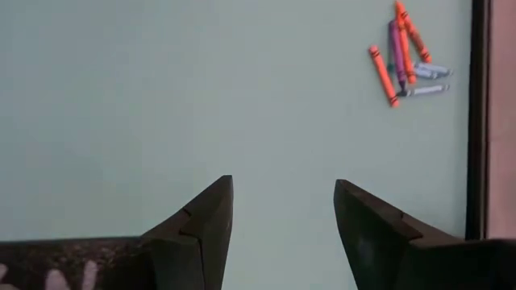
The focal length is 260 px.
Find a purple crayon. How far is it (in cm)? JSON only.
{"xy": [393, 25], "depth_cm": 33.2}
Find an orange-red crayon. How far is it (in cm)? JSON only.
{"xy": [376, 57], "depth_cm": 32.1}
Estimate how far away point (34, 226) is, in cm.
19.9
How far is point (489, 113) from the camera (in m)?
0.383
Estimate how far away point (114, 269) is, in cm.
3.4
